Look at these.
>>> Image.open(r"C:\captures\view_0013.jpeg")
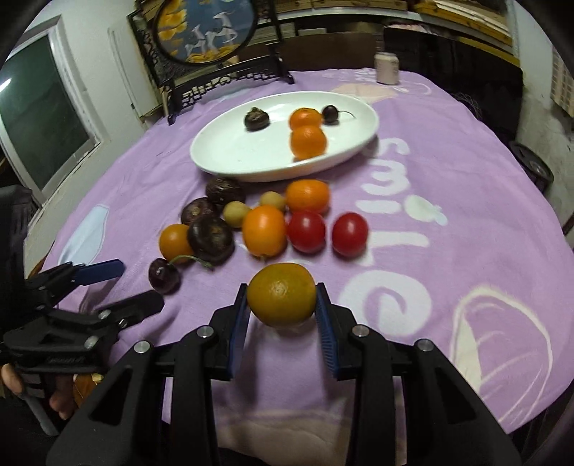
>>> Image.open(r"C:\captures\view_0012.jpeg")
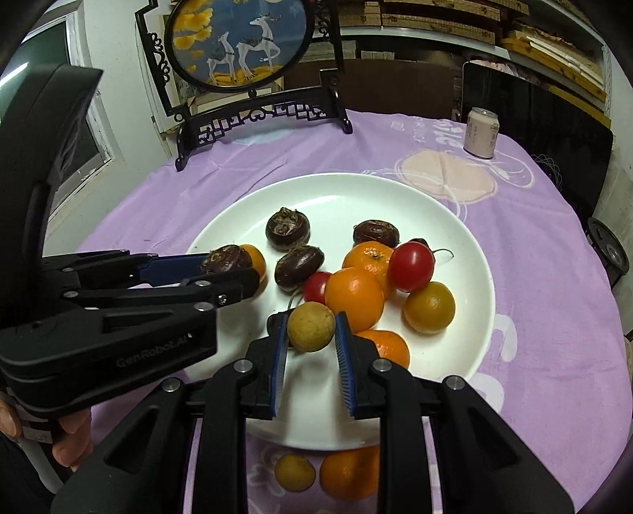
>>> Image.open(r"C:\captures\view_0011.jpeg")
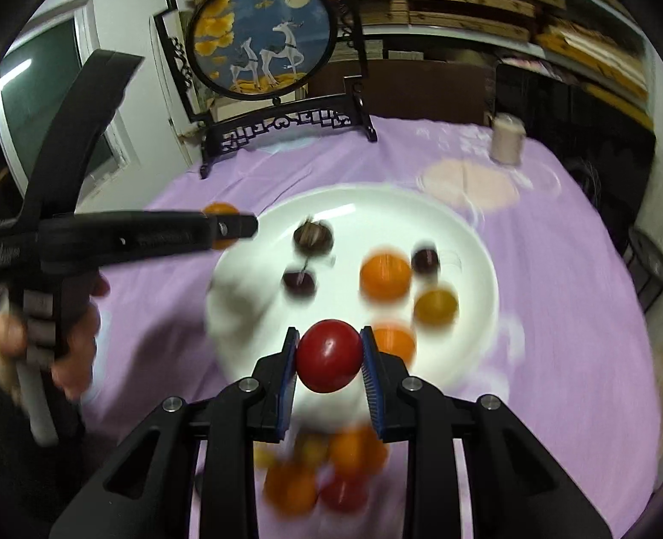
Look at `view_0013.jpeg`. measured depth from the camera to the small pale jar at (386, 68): 39.5 cm.
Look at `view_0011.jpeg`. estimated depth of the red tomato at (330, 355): 9.9 cm.
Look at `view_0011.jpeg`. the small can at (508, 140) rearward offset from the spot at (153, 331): 11.0 cm.
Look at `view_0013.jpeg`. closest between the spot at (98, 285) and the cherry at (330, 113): The spot at (98, 285).
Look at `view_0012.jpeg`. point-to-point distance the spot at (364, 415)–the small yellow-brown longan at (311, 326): 5.2 cm.
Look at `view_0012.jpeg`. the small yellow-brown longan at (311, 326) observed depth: 10.8 cm.
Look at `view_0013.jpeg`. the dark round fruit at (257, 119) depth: 30.4 cm.
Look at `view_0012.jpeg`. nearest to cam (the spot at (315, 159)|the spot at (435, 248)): The spot at (435, 248).
